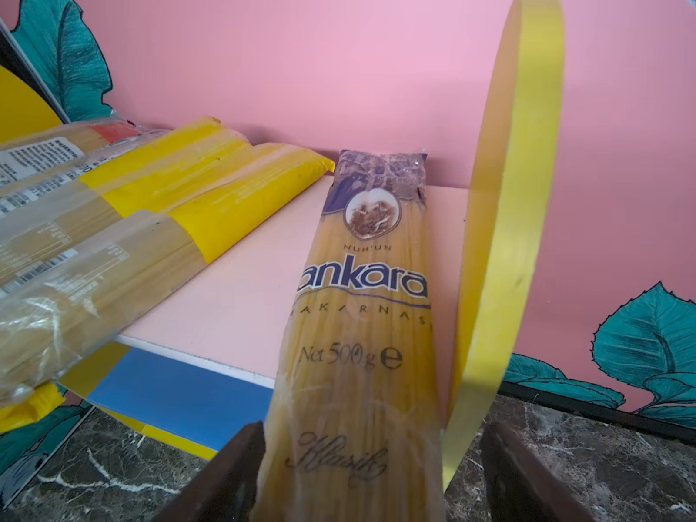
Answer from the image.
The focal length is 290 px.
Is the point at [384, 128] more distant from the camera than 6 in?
Yep

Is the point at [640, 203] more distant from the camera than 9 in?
Yep

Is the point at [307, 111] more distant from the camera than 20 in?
Nope

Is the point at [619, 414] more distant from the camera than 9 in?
Yep

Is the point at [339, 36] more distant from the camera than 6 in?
Yep

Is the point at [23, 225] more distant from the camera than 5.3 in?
Yep

